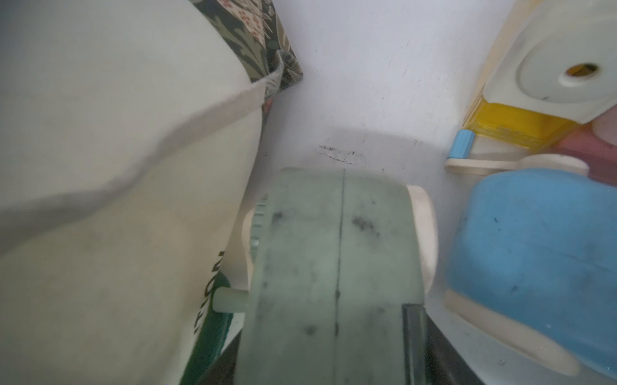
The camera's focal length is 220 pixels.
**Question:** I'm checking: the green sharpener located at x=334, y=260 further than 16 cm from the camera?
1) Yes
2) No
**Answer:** 2)

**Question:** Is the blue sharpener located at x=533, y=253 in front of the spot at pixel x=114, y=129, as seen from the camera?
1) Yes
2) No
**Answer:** 2)

